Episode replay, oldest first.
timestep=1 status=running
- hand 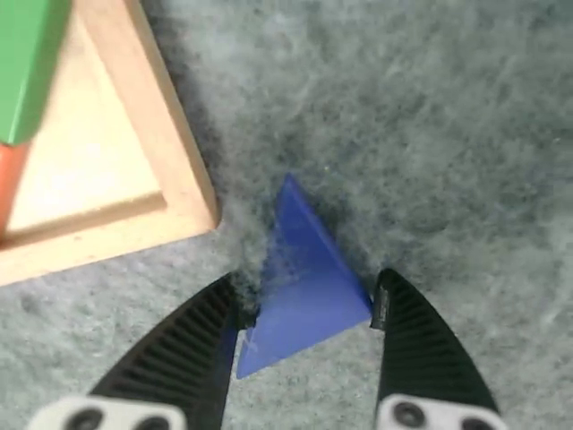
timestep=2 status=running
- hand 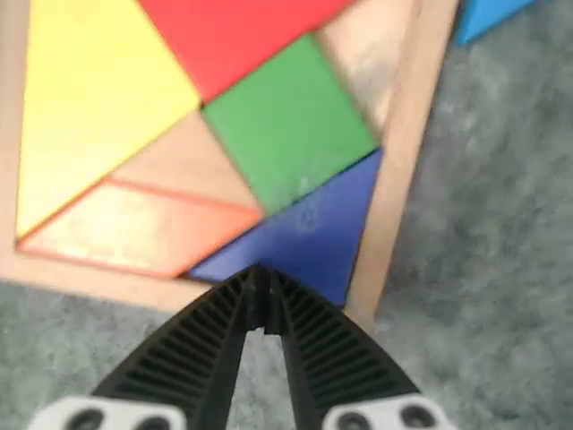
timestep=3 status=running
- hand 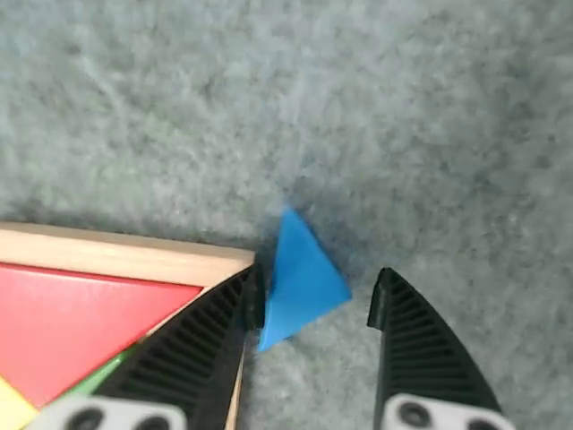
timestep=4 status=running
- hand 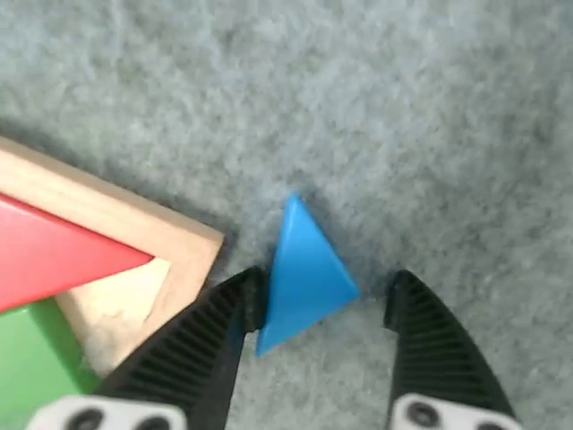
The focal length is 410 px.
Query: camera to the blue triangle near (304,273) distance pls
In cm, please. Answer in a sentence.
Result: Along the camera's viewing axis, the blue triangle near (304,273) is 10.9 centimeters out.
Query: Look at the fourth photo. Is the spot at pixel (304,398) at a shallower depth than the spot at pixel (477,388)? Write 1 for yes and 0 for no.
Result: 0
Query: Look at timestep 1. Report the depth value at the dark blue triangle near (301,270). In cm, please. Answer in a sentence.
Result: The z-distance from the camera to the dark blue triangle near (301,270) is 11.0 centimeters.
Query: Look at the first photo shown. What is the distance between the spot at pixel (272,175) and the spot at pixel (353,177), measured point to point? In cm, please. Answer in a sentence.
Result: The Euclidean distance from the spot at pixel (272,175) to the spot at pixel (353,177) measures 2.1 centimeters.
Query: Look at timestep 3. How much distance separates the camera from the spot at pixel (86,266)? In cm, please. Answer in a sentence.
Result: The camera sees the spot at pixel (86,266) at a depth of 11.9 centimeters.
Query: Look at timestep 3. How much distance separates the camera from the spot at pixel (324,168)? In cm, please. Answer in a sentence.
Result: The camera sees the spot at pixel (324,168) at a depth of 12.2 centimeters.
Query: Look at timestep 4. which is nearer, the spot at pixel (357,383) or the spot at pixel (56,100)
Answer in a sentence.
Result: Of the spot at pixel (357,383) and the spot at pixel (56,100), the camera is closer to the spot at pixel (56,100).
